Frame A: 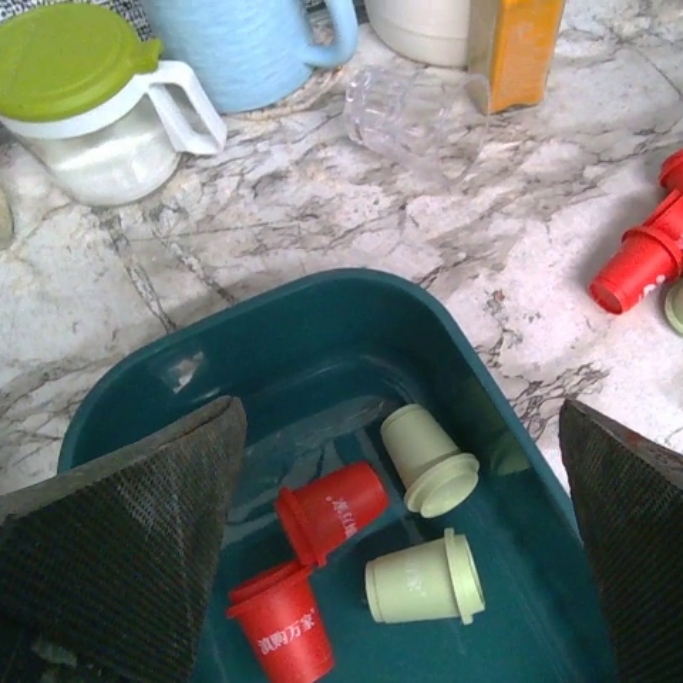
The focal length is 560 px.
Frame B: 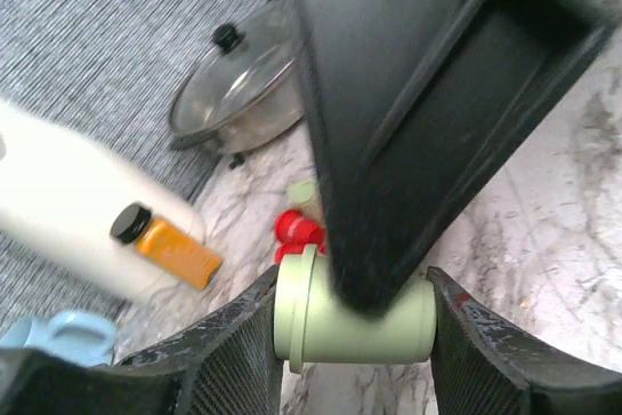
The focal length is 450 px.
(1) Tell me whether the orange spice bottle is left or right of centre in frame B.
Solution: left
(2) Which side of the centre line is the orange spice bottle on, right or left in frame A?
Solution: right
